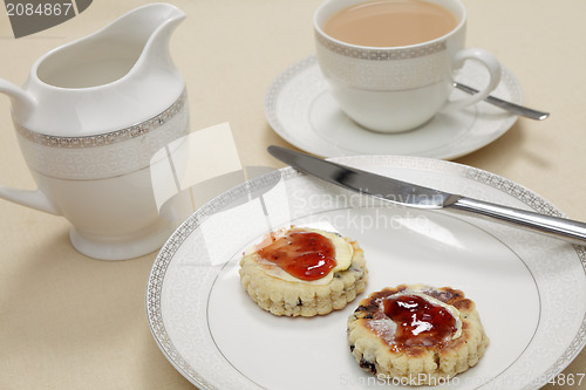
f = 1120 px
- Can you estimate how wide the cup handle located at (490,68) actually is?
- Approx. 2.7 cm
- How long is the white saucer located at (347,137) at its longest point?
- Approx. 14.8 cm
